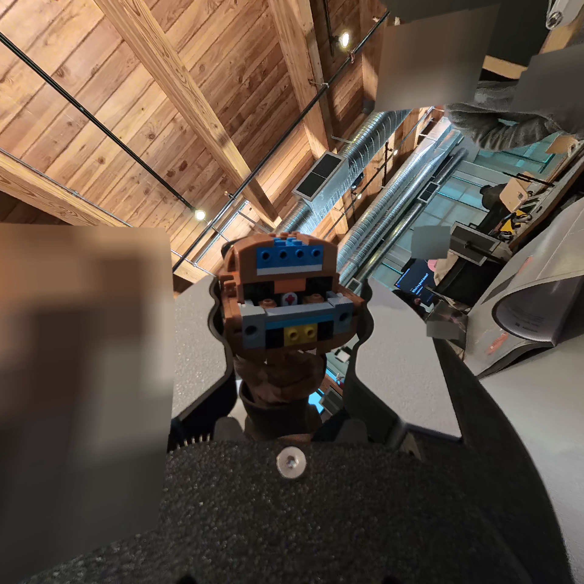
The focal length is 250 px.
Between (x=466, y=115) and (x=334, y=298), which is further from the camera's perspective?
(x=466, y=115)

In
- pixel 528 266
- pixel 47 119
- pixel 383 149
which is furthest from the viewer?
pixel 383 149

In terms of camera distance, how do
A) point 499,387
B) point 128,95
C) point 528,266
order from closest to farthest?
point 528,266
point 499,387
point 128,95

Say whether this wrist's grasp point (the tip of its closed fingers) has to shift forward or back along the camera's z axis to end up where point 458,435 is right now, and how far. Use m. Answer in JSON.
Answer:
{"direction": "back", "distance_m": 0.085}

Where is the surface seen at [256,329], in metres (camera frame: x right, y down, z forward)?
(-0.014, 0.015, 0.099)

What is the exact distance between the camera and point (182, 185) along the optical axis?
2526mm

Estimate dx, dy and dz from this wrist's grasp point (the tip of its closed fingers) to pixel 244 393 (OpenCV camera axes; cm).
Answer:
(-5.1, 11.9, 12.1)

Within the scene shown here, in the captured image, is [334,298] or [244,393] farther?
[244,393]

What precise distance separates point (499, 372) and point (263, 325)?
285 mm

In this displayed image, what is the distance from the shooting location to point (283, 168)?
337.5 centimetres

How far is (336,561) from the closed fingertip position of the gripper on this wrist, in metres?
0.118

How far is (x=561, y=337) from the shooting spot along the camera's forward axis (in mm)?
199

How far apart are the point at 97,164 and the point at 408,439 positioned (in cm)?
268.8

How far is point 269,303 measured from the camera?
103mm

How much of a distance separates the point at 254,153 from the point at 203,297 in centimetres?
329.1

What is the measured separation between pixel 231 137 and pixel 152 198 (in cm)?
104.9

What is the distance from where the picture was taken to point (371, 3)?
2734mm

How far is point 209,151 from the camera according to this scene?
2.533 m

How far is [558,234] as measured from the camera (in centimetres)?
20.2

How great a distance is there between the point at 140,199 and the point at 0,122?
0.911 metres

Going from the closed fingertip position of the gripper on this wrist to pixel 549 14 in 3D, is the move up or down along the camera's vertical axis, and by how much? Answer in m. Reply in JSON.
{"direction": "up", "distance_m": 0.268}

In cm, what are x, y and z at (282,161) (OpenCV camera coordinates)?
(-12.9, -175.3, 328.8)

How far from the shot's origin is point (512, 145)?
111.6 centimetres

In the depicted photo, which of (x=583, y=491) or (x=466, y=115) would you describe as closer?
(x=583, y=491)

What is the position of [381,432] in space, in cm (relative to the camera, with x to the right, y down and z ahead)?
(2.5, 3.8, 6.7)

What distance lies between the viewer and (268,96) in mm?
2651

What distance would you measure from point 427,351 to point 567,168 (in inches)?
210.84
